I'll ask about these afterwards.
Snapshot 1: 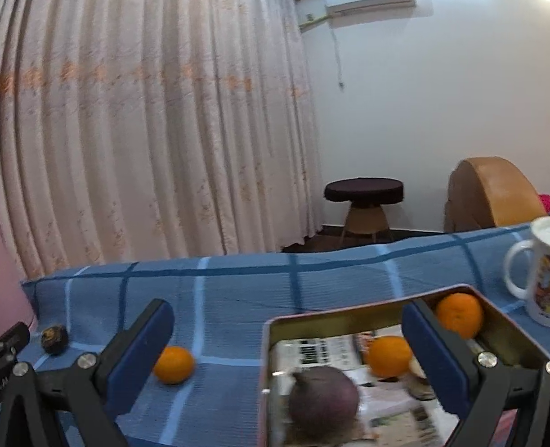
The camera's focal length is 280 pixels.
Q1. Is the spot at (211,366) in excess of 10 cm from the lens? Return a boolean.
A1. true

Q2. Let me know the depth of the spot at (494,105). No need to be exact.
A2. roughly 157 cm

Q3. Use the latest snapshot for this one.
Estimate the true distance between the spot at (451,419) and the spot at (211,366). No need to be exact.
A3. roughly 21 cm

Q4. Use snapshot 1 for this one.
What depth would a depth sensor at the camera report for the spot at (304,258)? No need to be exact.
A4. roughly 31 cm

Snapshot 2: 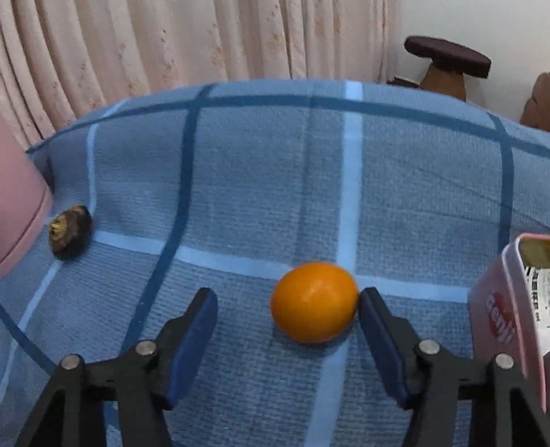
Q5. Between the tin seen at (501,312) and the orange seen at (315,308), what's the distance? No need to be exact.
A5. roughly 9 cm

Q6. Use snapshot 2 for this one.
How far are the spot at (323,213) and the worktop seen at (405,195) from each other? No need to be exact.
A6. roughly 5 cm

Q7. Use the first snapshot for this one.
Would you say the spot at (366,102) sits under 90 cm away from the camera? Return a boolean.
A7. false

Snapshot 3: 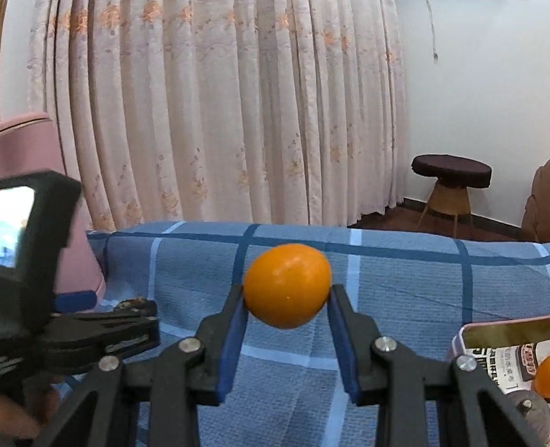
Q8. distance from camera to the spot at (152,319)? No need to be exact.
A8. roughly 16 cm

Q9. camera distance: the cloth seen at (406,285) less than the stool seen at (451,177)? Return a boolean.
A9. true

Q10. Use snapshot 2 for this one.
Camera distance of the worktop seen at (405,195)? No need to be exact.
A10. roughly 14 cm

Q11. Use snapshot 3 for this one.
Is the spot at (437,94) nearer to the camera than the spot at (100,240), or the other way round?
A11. the spot at (100,240)

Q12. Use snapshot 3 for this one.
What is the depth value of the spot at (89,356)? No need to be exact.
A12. roughly 10 cm

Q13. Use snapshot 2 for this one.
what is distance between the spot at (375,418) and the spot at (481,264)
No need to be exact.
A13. roughly 11 cm

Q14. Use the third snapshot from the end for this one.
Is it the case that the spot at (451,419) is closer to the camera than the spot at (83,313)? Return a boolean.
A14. true

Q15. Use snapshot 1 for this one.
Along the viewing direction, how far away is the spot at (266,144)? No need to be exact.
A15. roughly 195 cm

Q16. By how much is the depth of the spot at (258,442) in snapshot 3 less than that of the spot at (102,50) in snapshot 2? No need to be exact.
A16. 48 cm

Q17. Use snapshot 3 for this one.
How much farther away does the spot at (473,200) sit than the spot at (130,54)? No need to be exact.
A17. roughly 123 cm

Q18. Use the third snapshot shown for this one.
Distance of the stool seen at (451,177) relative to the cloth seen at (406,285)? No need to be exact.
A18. roughly 176 cm

